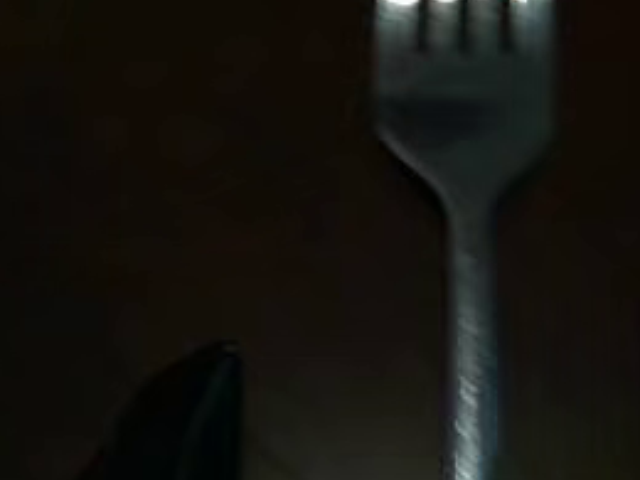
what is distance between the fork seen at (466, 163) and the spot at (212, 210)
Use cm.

That's roughly 3.3cm.

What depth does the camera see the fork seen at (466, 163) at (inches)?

About 4.8in.

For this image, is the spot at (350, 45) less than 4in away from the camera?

no

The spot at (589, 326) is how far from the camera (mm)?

About 117mm.

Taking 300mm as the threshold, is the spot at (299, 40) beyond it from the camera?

no

